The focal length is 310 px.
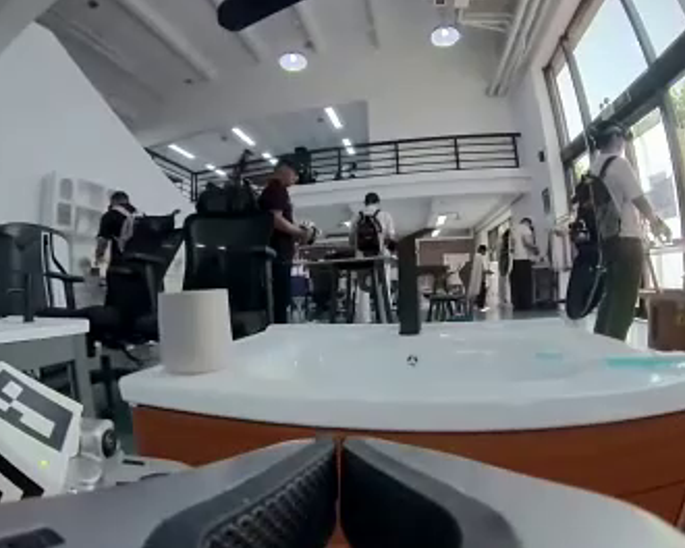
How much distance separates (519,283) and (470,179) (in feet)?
7.737

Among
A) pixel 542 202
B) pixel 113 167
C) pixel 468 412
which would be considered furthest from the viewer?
pixel 542 202

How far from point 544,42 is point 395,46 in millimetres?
3439

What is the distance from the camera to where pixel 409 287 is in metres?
0.566

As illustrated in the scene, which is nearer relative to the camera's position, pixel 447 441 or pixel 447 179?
pixel 447 441

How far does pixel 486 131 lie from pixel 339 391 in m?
7.487

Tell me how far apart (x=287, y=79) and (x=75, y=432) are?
8586mm

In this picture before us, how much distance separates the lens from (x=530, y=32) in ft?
13.977

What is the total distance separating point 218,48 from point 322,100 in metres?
2.901

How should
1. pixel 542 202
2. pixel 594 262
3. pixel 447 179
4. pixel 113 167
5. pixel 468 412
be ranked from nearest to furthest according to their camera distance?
pixel 468 412 < pixel 594 262 < pixel 113 167 < pixel 542 202 < pixel 447 179

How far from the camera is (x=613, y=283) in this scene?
5.159 ft

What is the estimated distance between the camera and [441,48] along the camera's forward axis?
628.5 centimetres

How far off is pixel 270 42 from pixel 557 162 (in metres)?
6.761

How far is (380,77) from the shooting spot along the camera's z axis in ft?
21.814

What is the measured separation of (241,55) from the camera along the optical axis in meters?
6.727

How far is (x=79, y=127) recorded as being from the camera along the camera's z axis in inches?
120.33

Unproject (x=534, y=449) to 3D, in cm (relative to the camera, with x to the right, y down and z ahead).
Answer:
(15.7, 14.2, 21.2)

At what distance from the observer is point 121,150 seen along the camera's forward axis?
376.8 centimetres

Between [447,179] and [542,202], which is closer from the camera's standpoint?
[542,202]

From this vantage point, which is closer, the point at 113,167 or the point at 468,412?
the point at 468,412

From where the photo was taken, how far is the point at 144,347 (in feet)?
5.225

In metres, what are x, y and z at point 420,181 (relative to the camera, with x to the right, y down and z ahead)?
(1.613, -1.921, 6.294)

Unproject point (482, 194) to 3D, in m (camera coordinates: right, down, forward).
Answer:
(2.919, -1.678, 6.160)
